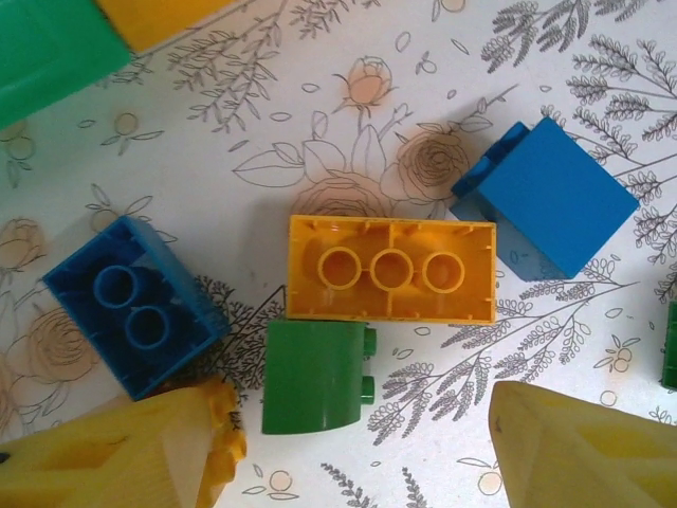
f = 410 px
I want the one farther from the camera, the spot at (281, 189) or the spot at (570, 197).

spot at (281, 189)

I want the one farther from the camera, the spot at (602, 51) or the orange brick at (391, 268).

spot at (602, 51)

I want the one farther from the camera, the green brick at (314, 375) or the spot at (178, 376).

spot at (178, 376)

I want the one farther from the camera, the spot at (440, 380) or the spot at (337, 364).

spot at (440, 380)

